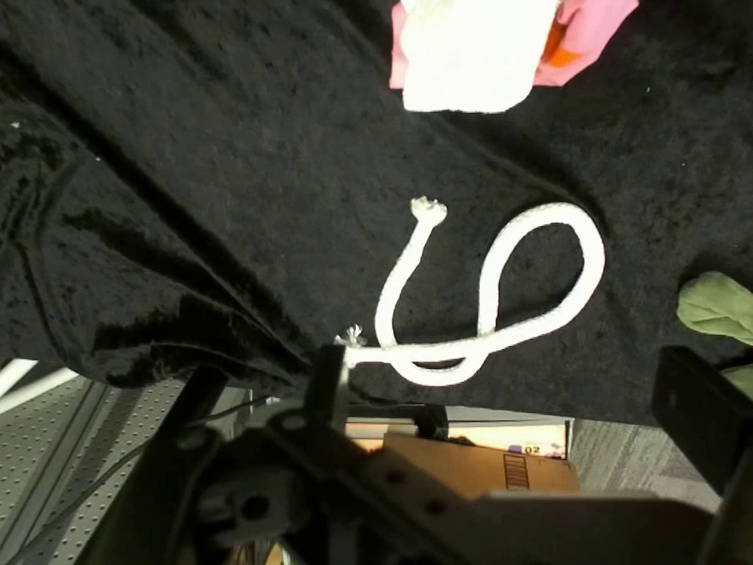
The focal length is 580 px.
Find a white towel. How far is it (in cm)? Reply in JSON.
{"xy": [474, 40], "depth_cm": 25.7}
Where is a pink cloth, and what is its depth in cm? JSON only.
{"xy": [596, 26], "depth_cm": 27.0}
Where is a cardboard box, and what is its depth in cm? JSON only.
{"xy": [477, 469], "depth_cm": 98.1}
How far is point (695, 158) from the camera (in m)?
0.381
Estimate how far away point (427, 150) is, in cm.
39.8
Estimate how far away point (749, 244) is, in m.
0.407
